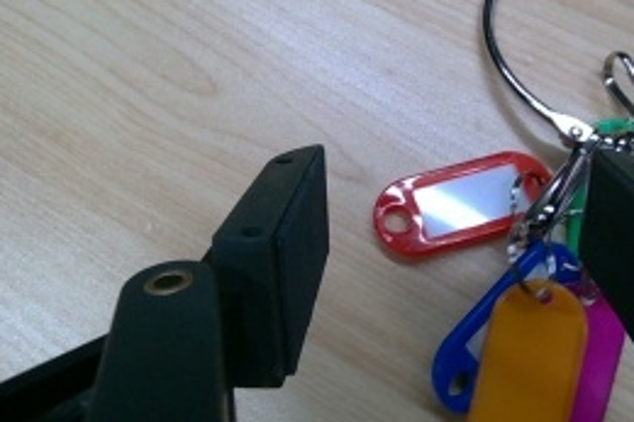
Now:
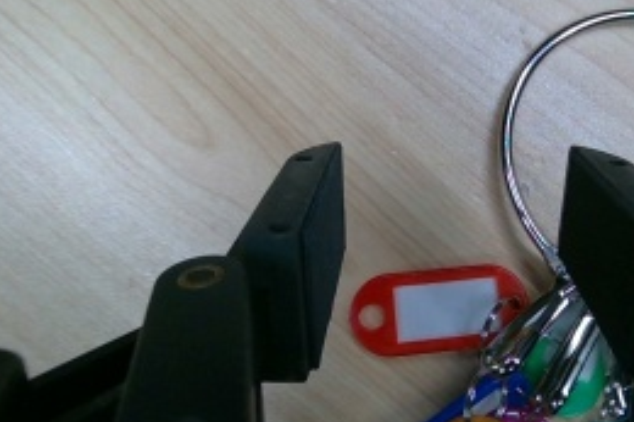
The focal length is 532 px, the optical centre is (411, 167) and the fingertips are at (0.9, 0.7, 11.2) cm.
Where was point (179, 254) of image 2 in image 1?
[196, 193]
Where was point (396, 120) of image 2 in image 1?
[385, 45]
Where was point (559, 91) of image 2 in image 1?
[530, 2]
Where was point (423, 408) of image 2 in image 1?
[457, 306]
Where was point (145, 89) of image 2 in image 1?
[150, 54]
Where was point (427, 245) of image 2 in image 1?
[438, 148]
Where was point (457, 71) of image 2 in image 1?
[433, 0]
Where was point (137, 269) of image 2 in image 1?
[155, 214]
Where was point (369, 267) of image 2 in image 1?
[383, 177]
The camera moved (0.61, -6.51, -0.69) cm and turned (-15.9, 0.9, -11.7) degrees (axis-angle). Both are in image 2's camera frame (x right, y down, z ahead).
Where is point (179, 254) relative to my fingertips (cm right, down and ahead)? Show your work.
Same point in image 1: (196, 193)
Lens distortion: small
With the camera's turn undone = (196, 193) rotated by (15.9, -0.9, 11.7) degrees = (193, -4)
Disparity in y = -4 - 254 = -258 px
Pixels from centre = -4 - 167 = -171 px
Depth = (focal length * move down - pixels from centre * move ahead) / disparity = (532 * (-6.51) - (-171) * (-0.69)) / (-258) = (-3463.32 - 117.99) / (-258) = -3581.31 / (-258) = 13.9 cm
Right of the camera = (x - centre x) * depth / focal length = (179 - 411) * 13.9 / 532 = -6.1 cm
Down from the camera = (y - centre y) * depth / focal length = (254 - 167) * 13.9 / 532 = 2.3 cm
From the fingertips = (right, down, depth) - fingertips = (-6.1, 2.3, 13.9) - (0.9, 0.7, 11.2) = (-7.0, 1.6, 2.7) cm
Is that point where the fingertips would close? no
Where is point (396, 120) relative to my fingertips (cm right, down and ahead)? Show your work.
Same point in image 1: (385, 45)
Lens distortion: small
With the camera's turn undone = (385, 45) rotated by (15.9, -0.9, 11.7) degrees = (418, -129)
Disparity in y = -129 - 120 = -249 px
Pixels from centre = -129 - 167 = -296 px
Depth = (focal length * move down - pixels from centre * move ahead) / disparity = (532 * (-6.51) - (-296) * (-0.69)) / (-249) = (-3463.32 - 204.24) / (-249) = -3667.56 / (-249) = 14.7 cm
Right of the camera = (x - centre x) * depth / focal length = (396 - 411) * 14.7 / 532 = -0.4 cm
Down from the camera = (y - centre y) * depth / focal length = (120 - 167) * 14.7 / 532 = -1.3 cm
From the fingertips = (right, down, depth) - fingertips = (-0.4, -1.3, 14.7) - (0.9, 0.7, 11.2) = (-1.3, -2.0, 3.5) cm
Is that point where the fingertips would close? no
